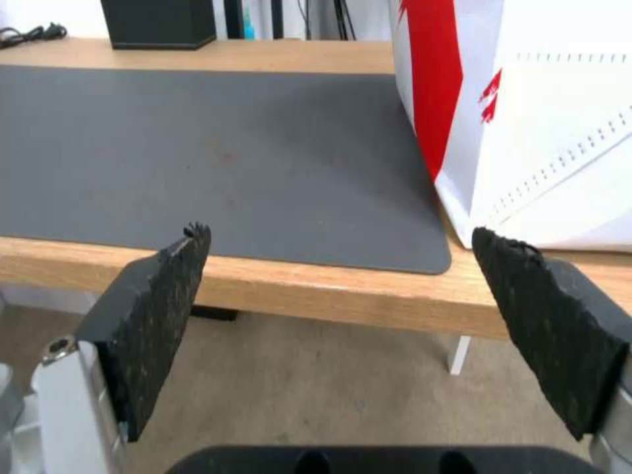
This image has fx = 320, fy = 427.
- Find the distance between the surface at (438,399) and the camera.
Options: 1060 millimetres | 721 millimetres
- 1060 millimetres
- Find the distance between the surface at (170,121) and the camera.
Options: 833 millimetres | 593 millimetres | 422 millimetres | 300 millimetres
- 422 millimetres
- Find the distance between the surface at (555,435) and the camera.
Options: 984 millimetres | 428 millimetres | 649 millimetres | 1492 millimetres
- 984 millimetres
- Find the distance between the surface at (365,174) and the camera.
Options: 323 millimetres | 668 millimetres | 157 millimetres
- 323 millimetres
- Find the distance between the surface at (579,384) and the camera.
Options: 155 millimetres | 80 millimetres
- 80 millimetres
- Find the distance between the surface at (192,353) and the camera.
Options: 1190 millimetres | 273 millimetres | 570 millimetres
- 1190 millimetres
